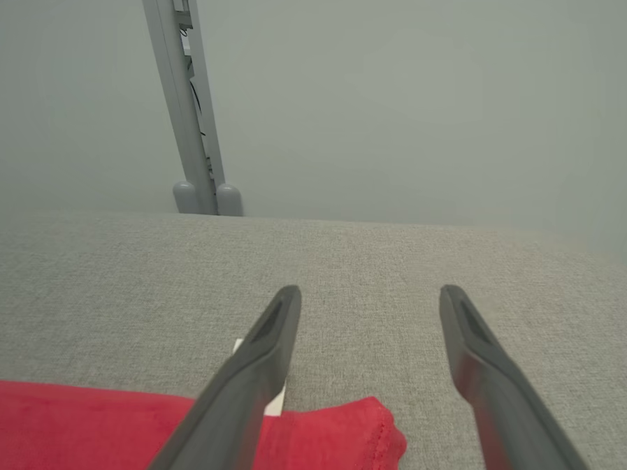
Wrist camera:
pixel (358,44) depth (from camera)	48.1 centimetres.
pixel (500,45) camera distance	45.5 centimetres.
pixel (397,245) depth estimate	28.2 centimetres.
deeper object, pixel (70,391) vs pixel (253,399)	Pixel (70,391).
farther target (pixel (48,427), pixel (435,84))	Pixel (435,84).
